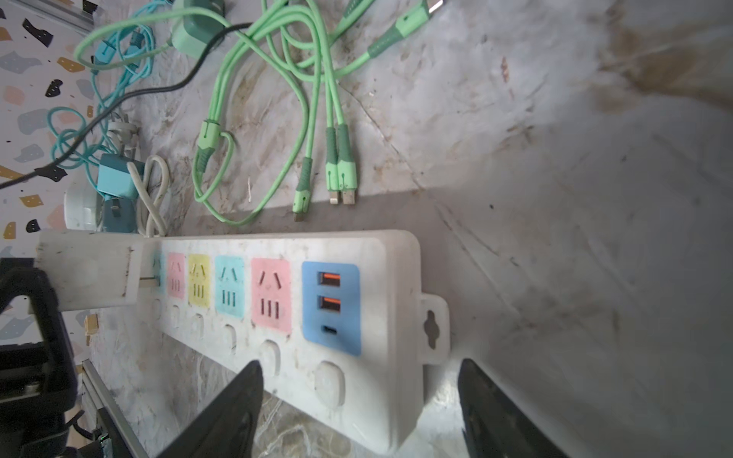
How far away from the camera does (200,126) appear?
9.95 inches

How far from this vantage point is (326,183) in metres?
0.152

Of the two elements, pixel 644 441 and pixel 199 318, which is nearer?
pixel 644 441

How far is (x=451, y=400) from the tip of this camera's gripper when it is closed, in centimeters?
4.5

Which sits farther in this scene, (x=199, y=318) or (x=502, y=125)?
(x=199, y=318)

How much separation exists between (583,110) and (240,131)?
214mm

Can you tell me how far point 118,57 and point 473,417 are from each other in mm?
513

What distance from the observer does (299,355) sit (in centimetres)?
11.0

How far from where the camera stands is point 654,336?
75mm

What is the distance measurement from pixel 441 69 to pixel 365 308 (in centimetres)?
10.0

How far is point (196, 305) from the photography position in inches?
6.99

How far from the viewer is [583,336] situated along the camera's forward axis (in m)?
0.085

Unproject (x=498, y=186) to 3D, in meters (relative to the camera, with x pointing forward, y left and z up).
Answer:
(0.100, -0.054, 0.015)

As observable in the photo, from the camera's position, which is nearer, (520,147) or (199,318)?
(520,147)

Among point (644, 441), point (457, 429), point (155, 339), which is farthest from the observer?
point (155, 339)

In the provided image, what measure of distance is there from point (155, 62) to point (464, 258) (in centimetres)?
43.5

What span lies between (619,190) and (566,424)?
0.075 m

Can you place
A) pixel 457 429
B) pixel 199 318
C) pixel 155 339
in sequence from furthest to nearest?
pixel 155 339
pixel 199 318
pixel 457 429

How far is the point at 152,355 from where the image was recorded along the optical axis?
32.7cm

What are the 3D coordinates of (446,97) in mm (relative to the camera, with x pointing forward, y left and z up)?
(112, -37, 53)

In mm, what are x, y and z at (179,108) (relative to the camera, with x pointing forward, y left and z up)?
(283, 201, 122)

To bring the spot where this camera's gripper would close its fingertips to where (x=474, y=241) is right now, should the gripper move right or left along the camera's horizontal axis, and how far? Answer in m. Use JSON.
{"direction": "right", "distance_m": 0.046}

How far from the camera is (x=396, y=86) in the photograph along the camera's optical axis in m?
0.126

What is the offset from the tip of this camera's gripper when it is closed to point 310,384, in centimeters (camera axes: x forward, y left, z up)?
(1.0, 2.1, -0.9)

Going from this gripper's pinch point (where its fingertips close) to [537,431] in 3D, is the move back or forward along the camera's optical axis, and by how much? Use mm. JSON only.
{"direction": "back", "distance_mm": 32}

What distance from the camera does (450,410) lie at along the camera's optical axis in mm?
110

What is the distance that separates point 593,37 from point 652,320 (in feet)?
0.277
